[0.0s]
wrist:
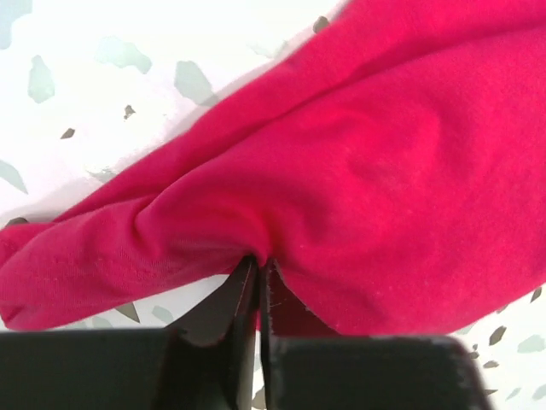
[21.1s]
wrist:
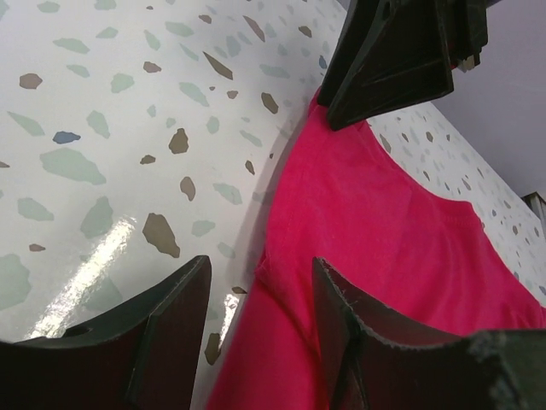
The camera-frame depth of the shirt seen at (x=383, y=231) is 247 millimeters.
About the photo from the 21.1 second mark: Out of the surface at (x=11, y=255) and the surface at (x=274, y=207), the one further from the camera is the surface at (x=274, y=207).
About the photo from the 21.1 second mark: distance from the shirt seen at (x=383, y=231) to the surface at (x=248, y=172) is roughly 110 millimeters
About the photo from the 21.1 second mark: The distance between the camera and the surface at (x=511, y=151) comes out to 539 millimeters.
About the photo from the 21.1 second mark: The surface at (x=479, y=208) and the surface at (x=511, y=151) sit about 197 millimeters from each other.
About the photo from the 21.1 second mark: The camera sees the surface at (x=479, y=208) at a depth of 421 millimeters.
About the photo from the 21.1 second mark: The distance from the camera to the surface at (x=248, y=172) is 215 millimeters.
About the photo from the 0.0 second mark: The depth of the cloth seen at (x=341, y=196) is 135 millimeters.
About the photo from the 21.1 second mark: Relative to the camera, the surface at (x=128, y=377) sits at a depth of 65 millimeters.
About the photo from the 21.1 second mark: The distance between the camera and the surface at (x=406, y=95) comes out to 219 millimeters.
